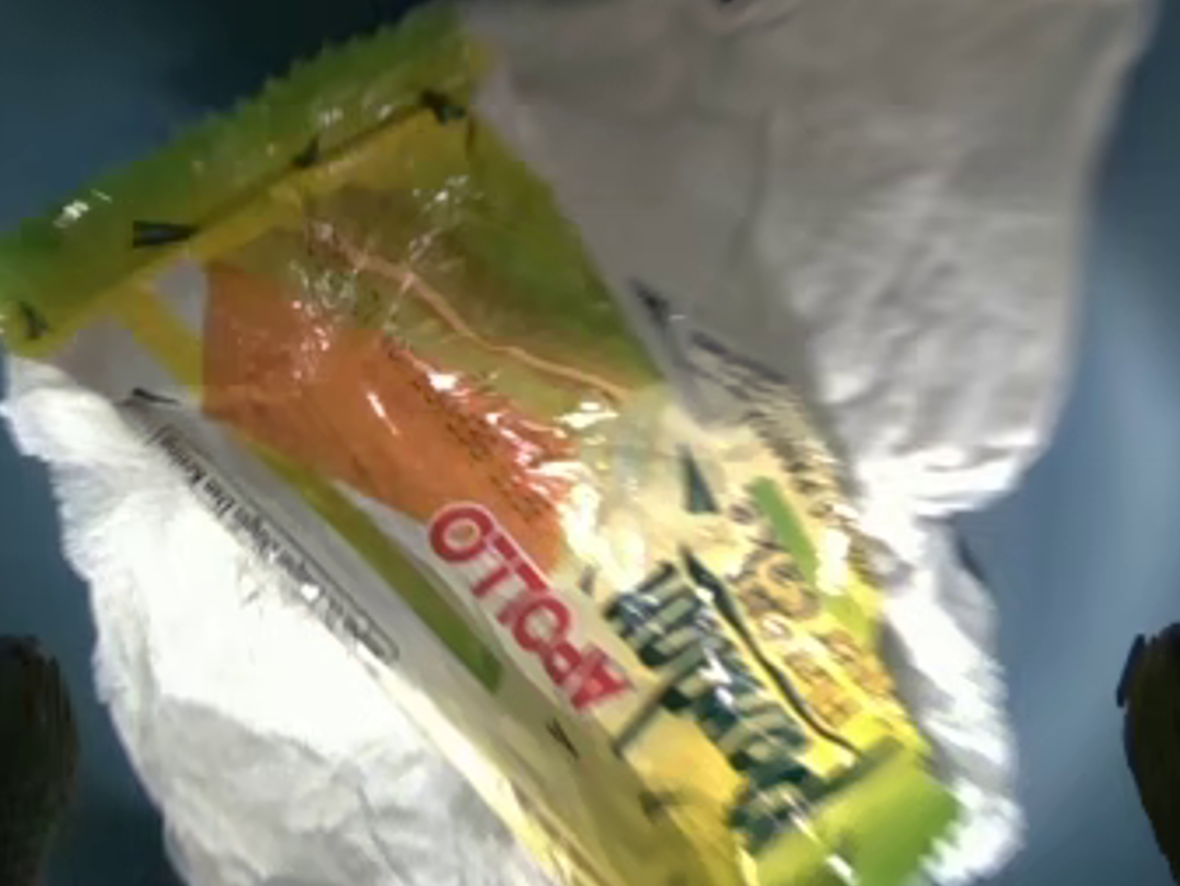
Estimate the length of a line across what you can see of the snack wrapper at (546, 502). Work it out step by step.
Actual span: about 10.1 cm
Edges: (101, 678), (834, 389)
Span in the image = sqrt((834 - 101)^2 + (678 - 389)^2) = 788 px
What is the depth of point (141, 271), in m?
0.11
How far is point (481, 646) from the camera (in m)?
0.13
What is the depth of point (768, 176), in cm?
14.4
